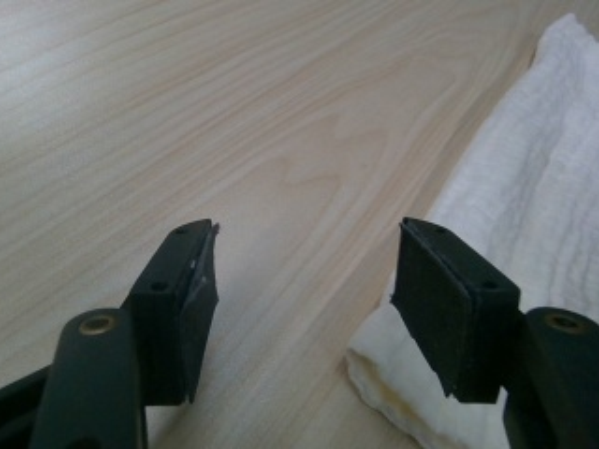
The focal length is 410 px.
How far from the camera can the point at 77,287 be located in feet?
0.406

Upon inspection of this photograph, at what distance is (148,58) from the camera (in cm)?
18.4

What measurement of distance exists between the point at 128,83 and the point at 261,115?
0.060 meters

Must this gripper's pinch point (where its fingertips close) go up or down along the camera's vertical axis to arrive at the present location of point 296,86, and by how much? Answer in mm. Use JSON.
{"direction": "up", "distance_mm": 75}

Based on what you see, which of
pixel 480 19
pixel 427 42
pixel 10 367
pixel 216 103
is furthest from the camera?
pixel 480 19

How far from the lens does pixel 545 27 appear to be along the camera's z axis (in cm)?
29.9

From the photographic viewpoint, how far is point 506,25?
0.939ft

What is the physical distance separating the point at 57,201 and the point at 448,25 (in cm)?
25.3

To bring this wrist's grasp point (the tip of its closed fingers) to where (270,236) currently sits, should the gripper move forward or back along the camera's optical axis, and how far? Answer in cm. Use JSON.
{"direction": "forward", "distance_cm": 3.7}

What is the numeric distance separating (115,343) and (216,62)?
0.543 ft

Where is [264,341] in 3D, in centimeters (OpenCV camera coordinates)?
(-1.1, 3.8, 13.1)

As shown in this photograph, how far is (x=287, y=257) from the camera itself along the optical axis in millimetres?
149

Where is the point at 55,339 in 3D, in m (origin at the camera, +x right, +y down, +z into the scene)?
(-0.072, 0.034, 0.114)

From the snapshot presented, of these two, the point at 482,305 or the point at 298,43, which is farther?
the point at 298,43

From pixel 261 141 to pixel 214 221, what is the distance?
0.151 feet

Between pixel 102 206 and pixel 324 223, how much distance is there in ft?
0.272

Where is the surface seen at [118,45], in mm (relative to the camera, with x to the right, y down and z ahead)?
(-85, -84, 184)

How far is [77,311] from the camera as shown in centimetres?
12.0

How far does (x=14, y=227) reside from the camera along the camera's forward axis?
12.8 centimetres

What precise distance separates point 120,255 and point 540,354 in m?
0.119

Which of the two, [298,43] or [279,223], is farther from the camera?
[298,43]

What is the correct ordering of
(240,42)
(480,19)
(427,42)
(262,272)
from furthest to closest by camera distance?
(480,19), (427,42), (240,42), (262,272)

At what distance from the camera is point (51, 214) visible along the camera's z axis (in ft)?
0.438

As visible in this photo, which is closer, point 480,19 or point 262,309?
point 262,309

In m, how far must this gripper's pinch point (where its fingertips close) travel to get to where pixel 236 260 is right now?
0.037

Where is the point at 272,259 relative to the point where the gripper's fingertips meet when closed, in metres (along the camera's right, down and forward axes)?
(-0.011, 0.005, 0.033)

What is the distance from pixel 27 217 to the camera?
5.13 inches
